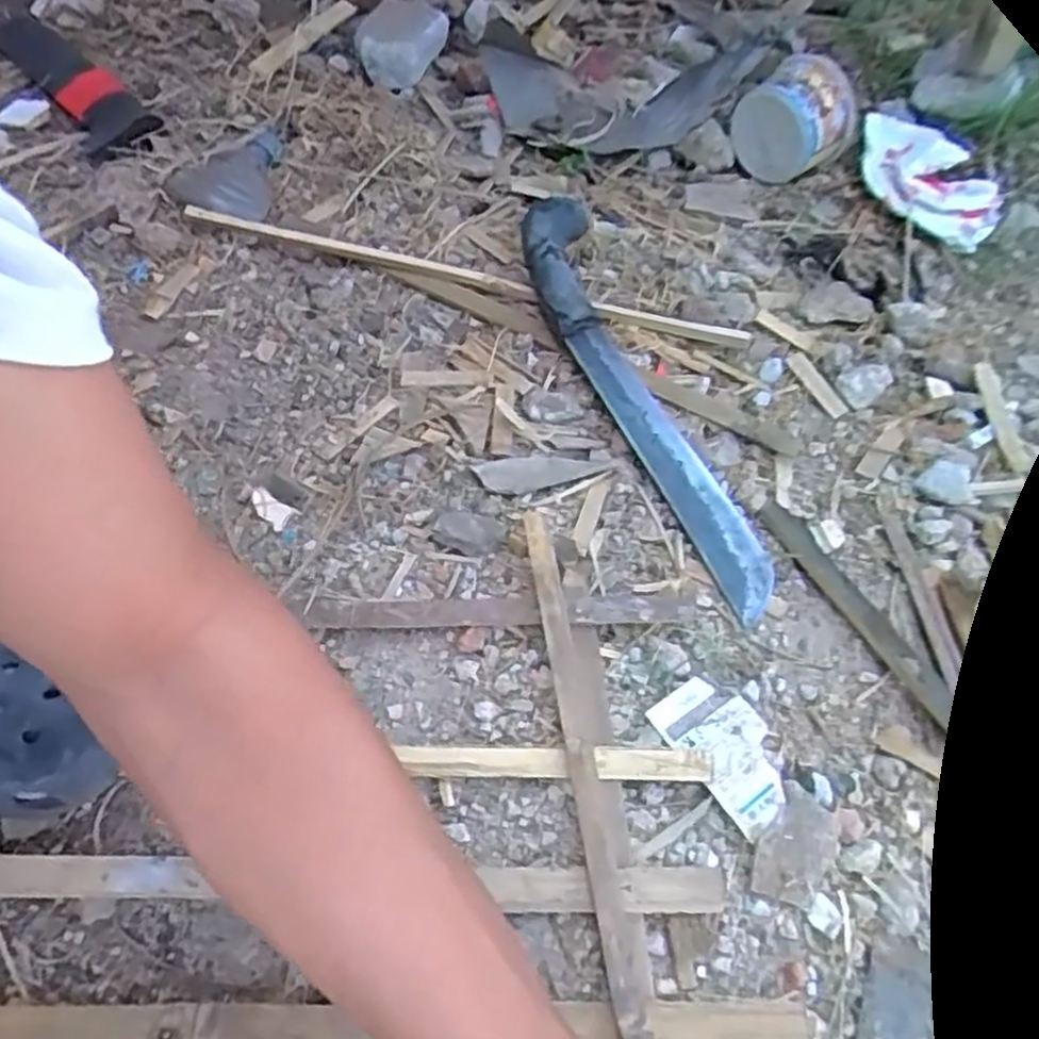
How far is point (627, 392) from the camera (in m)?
0.57
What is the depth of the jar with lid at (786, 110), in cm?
78.5
